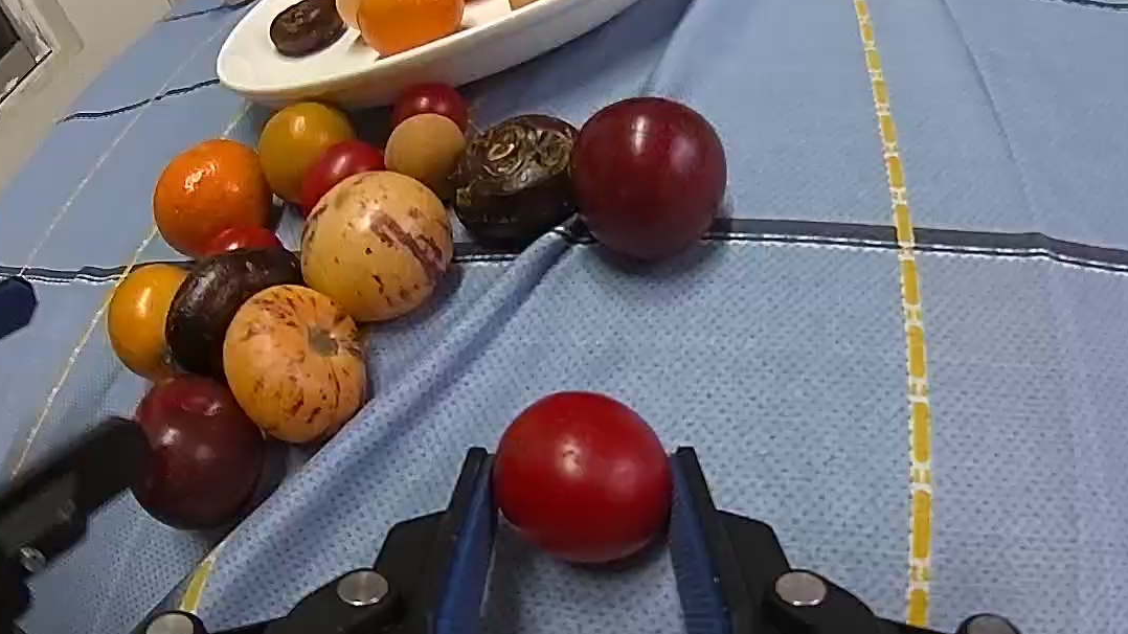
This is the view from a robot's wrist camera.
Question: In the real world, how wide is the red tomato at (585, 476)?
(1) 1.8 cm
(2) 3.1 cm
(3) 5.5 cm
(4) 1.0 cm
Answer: (2)

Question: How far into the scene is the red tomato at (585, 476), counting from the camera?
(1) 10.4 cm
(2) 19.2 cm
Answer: (1)

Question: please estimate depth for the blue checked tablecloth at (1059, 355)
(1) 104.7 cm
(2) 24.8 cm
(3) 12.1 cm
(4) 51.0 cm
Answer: (3)

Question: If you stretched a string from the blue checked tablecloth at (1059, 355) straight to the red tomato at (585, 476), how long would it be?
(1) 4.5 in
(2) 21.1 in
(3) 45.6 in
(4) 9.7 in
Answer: (1)

